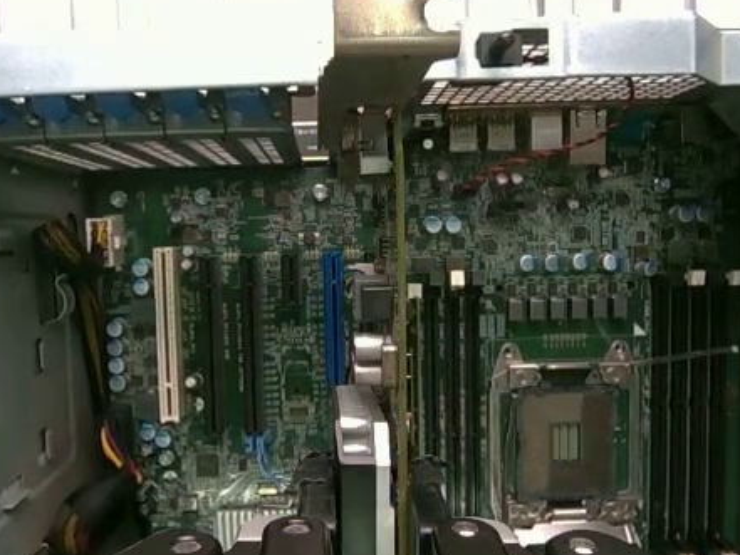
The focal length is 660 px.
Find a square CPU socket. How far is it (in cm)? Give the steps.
Location: (562, 423)
Endpoints: (565, 389), (565, 498)
Size in the image = 498 - 389 = 109 px
Actual size ≈ 5.6 cm
Depth = focal length × actual size / size in the image = 660 × 5.6 / 109 = 33.9 cm
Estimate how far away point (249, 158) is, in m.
0.292
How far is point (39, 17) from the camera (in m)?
0.338
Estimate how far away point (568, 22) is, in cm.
17.7
